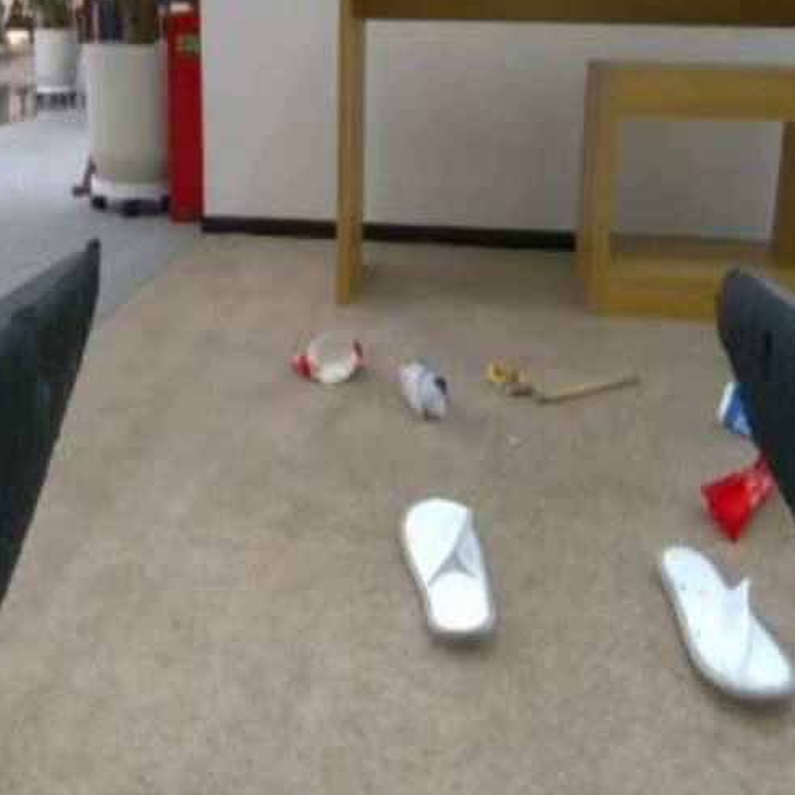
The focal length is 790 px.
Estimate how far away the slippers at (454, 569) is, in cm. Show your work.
Physical size: about 9.4 cm
Endpoints: (414, 580), (485, 561)
Apparent size = sqrt((485 - 414)^2 + (580 - 561)^2) = 73 px
Distance = focal length * physical size / apparent size = 790 * 9.4 / 73 = 101.7 cm
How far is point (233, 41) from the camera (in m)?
2.476
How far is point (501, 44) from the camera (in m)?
2.397
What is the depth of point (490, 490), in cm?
119.9
